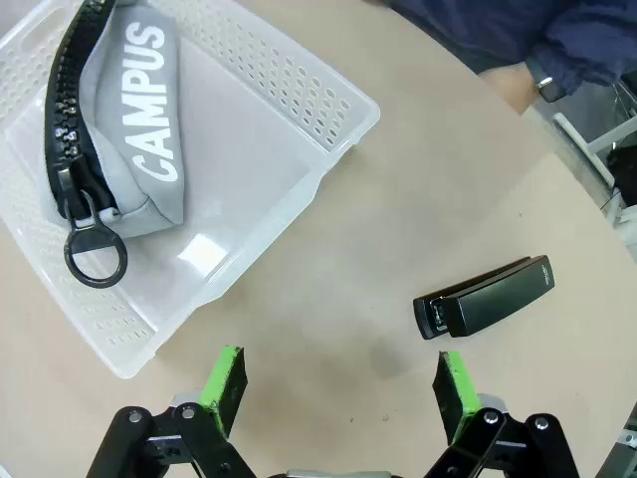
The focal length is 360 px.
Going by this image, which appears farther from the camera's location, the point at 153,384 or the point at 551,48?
the point at 551,48

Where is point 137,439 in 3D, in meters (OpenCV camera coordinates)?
(-0.048, 0.052, 0.078)

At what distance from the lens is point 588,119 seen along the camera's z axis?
1245 millimetres

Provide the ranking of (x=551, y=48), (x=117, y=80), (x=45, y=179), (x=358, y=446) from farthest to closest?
1. (x=551, y=48)
2. (x=358, y=446)
3. (x=117, y=80)
4. (x=45, y=179)

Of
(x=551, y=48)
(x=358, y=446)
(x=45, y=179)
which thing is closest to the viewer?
(x=45, y=179)

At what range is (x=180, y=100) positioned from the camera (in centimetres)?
26.5

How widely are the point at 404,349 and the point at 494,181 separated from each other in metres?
0.168

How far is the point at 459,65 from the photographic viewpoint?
31.4cm

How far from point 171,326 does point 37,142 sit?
0.775 feet

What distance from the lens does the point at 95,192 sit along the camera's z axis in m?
0.168

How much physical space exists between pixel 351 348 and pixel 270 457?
0.104 m

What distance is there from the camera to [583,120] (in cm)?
123.5

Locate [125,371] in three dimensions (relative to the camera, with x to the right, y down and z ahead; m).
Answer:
(-0.101, 0.066, 0.161)

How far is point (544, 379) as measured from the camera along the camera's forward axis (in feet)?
0.884

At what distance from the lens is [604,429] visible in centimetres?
27.1

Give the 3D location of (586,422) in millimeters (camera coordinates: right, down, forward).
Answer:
(282, 185, 269)

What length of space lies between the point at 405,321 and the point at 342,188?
4.41 inches

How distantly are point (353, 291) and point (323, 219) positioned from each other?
5.8 cm

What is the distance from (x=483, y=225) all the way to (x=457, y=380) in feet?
0.683

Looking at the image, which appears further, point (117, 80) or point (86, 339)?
point (117, 80)

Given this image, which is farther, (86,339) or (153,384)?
(153,384)

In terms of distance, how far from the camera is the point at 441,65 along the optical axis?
0.309m

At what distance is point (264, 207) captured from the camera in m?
0.262
